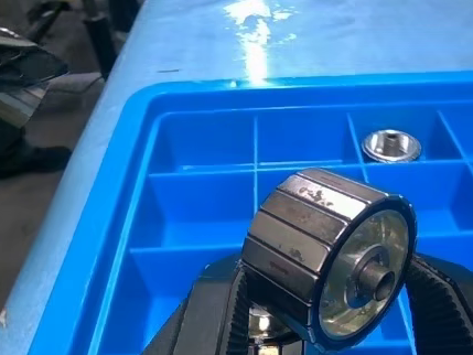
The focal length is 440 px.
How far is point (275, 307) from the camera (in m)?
0.091
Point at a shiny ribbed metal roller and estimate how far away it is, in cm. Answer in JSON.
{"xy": [330, 259], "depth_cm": 8.2}
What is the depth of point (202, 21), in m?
0.461
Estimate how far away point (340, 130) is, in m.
0.254
